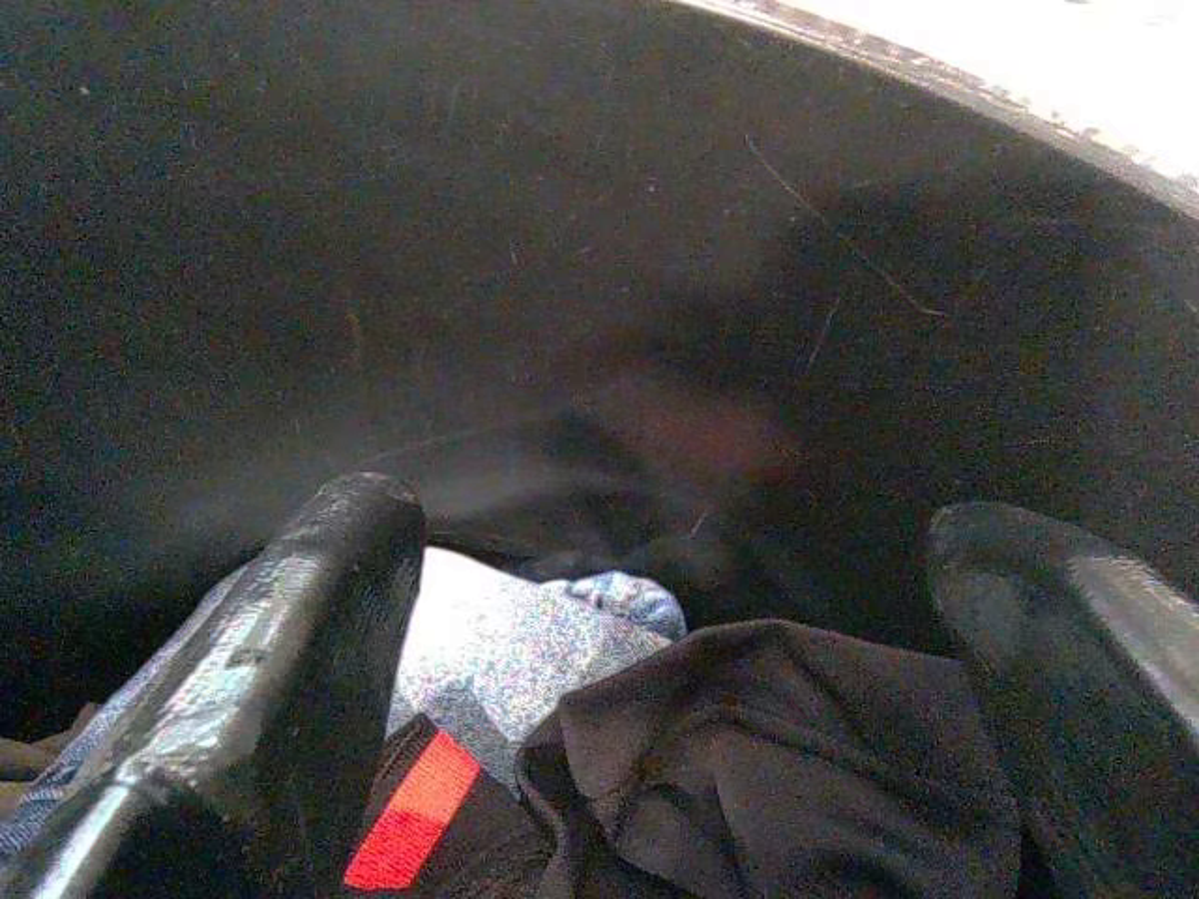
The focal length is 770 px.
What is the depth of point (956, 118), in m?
0.12
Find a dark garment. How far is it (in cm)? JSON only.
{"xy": [769, 757], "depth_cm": 16.8}
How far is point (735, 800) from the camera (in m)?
0.16
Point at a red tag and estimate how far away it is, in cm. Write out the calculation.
Pixel: (426, 800)
Edge pixels: (388, 804), (439, 836)
Size in pixels = √((439 - 388)² + (836 - 804)²) = 60 px
Actual size ≈ 1.4 cm
Distance from the camera = focal length · actual size / size in pixels = 770 · 1.4 / 60 = 18.0 cm
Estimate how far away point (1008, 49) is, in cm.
11.4
